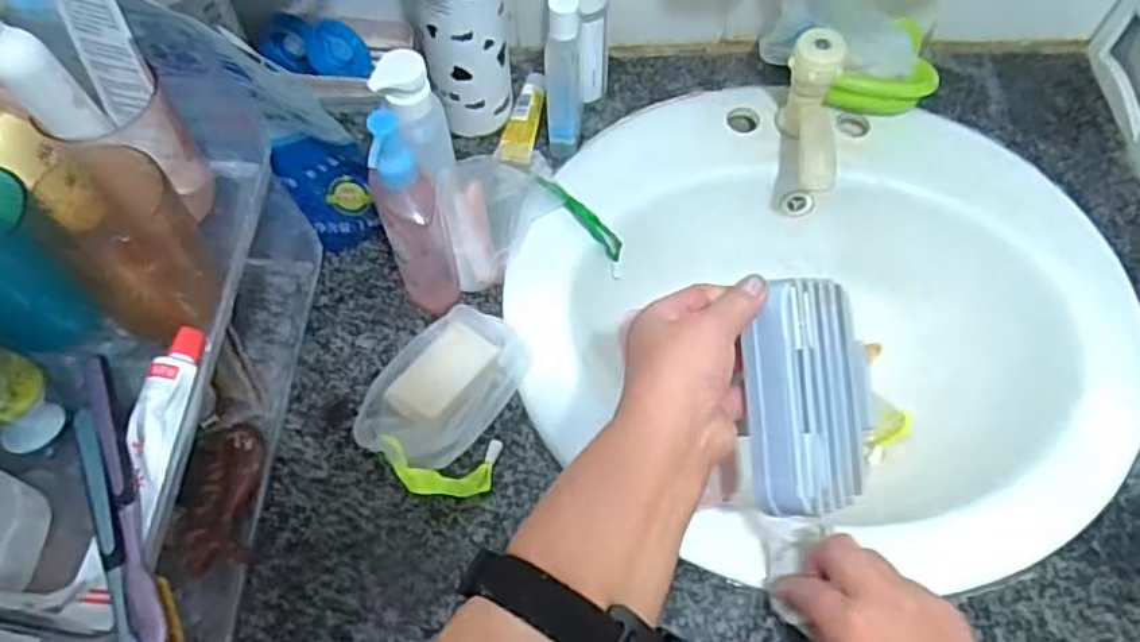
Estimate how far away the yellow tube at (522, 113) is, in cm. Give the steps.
Edges: (533, 72), (512, 164)
True span ≈ 8.5 cm
Span in pixels = sqrt((533 - 512)^2 + (164 - 72)^2) = 94 px
Focal length ≈ 800 px
Distance = focal length * true span / span in pixels = 800 * 8.5 / 94 = 72.3 cm
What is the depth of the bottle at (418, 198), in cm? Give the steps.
Edges: (373, 111), (445, 312)
True span ≈ 14.8 cm
Span in pixels = sqrt((445 - 373)^2 + (312 - 111)^2) = 214 px
Distance = focal length * true span / span in pixels = 800 * 14.8 / 214 = 55.3 cm
